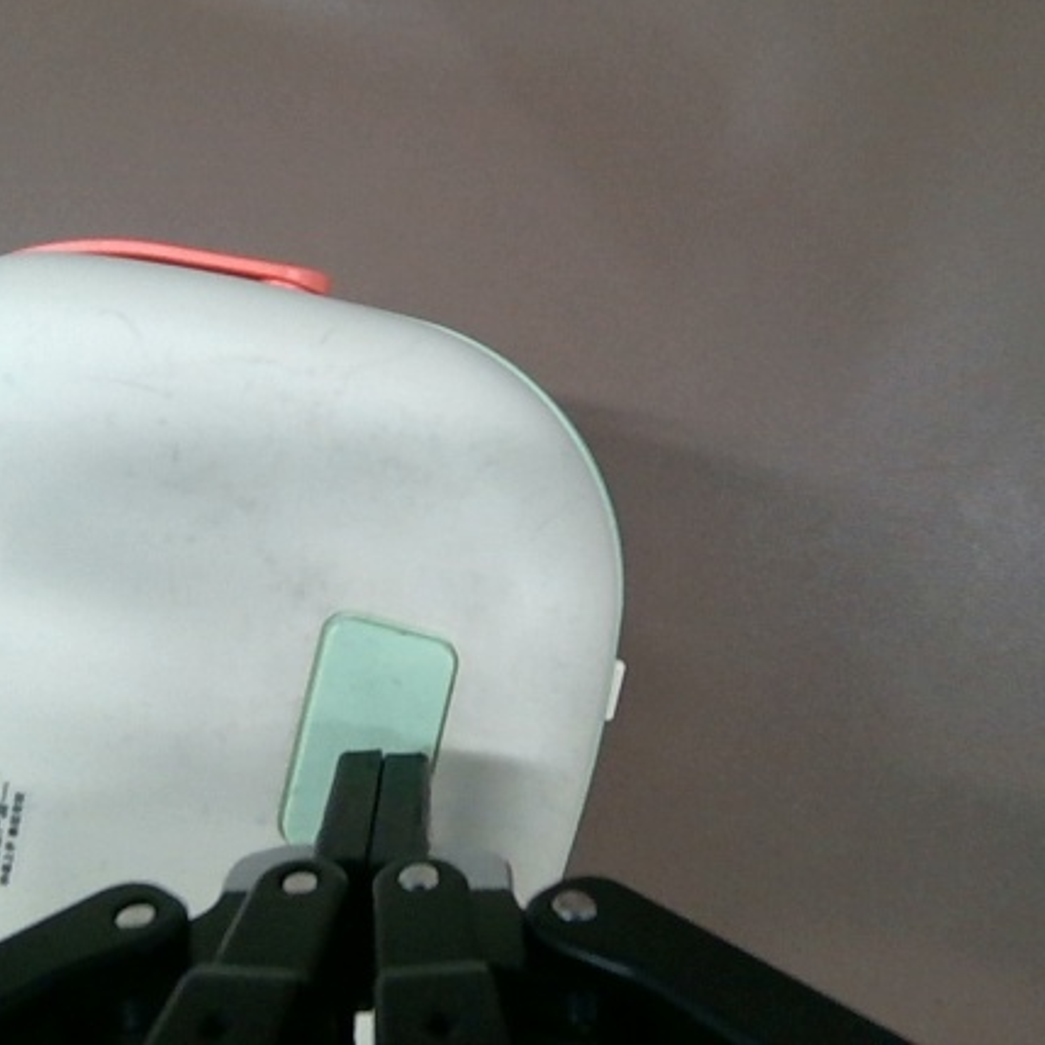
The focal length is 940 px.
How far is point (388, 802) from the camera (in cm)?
13.6
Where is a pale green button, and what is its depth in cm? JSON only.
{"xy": [378, 693], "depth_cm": 16.9}
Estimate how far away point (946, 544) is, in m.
0.32
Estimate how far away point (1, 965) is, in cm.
9.4
